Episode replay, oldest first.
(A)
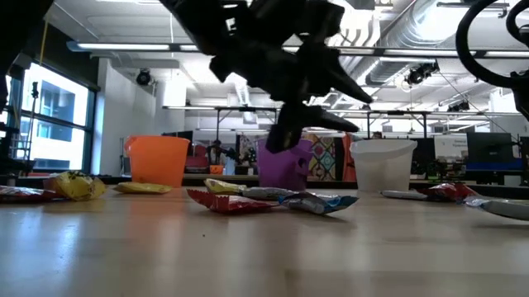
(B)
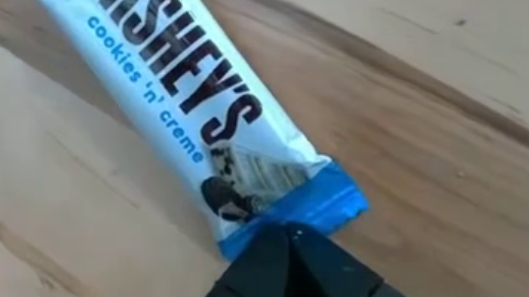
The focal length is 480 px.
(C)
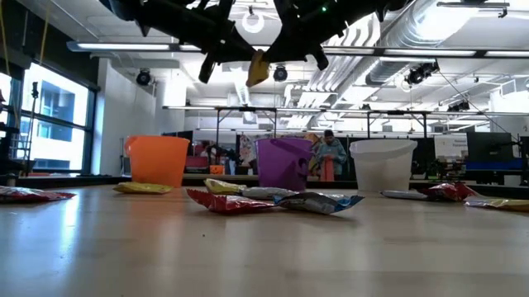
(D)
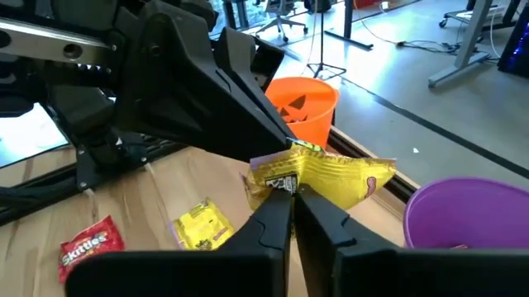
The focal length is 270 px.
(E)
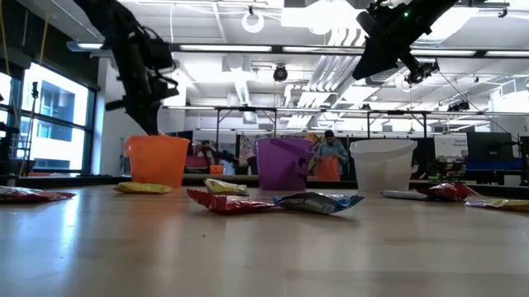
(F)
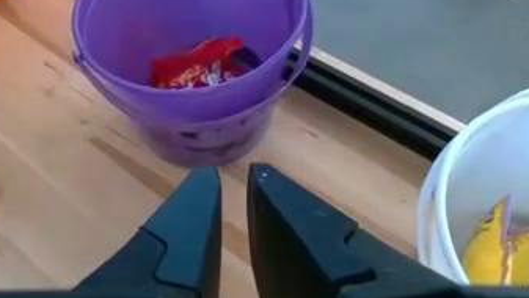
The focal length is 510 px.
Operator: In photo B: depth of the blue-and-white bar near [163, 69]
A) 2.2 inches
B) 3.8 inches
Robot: B
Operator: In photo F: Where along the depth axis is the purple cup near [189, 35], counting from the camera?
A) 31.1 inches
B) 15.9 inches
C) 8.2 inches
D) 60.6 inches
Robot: B
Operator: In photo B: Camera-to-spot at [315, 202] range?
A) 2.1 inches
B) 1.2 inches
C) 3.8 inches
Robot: C
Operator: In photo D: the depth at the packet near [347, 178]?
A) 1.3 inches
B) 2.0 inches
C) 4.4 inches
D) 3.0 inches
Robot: C
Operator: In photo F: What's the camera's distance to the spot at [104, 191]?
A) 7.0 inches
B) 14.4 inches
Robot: B
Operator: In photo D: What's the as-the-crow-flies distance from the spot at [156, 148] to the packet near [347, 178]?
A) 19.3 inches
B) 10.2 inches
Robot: A
